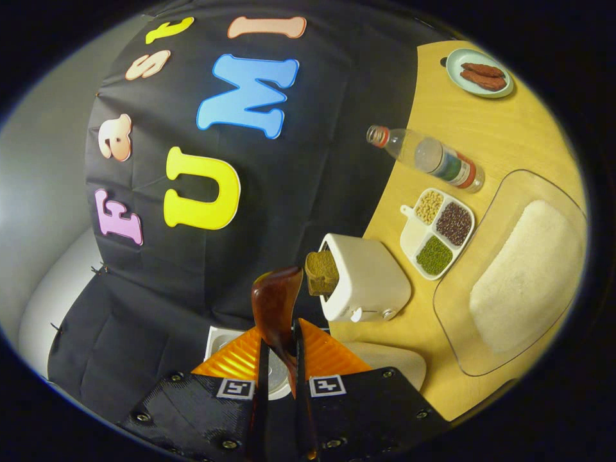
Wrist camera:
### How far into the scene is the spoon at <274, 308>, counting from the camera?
It's 9.1 cm away.

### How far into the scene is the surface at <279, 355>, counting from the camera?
It's 10.1 cm away.

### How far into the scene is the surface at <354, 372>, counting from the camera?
It's 7.1 cm away.

